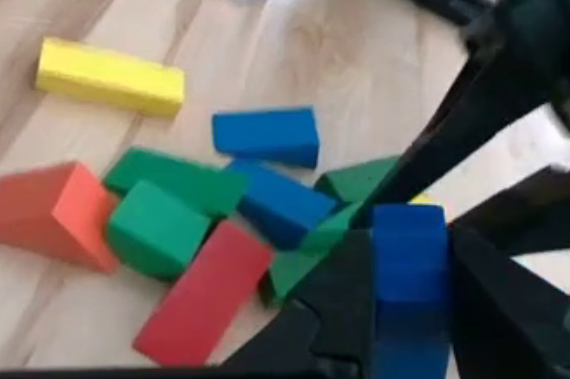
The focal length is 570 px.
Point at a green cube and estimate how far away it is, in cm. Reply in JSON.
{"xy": [157, 230], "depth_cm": 24.4}
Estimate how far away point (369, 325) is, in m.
0.070
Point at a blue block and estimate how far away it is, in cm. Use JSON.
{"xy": [273, 136], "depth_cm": 33.2}
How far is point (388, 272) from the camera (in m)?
0.092
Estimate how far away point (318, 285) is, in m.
0.080
